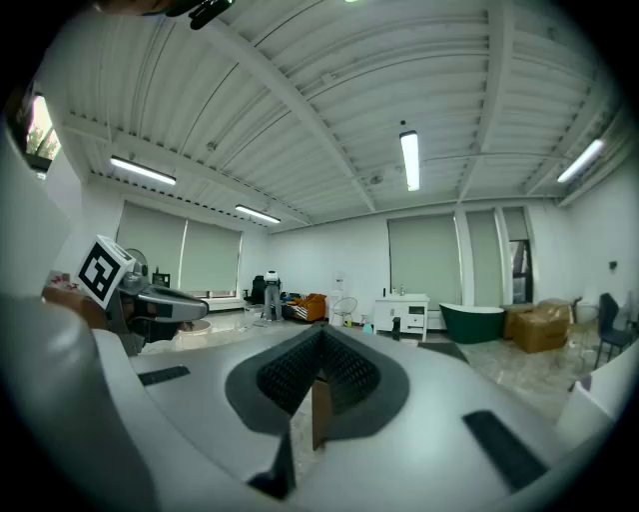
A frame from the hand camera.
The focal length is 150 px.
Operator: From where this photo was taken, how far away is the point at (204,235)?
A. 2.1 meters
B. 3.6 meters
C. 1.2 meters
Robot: B
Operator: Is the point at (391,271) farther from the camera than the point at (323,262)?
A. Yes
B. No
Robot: B
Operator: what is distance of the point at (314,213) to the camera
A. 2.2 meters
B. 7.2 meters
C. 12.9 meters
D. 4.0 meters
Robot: D
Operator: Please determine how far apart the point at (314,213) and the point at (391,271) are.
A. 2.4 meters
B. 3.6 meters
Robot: A
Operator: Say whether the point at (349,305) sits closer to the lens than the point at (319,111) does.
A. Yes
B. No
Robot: B
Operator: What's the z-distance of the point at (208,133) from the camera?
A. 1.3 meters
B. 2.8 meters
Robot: A
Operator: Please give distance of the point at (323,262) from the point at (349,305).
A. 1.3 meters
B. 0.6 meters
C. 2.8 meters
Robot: A
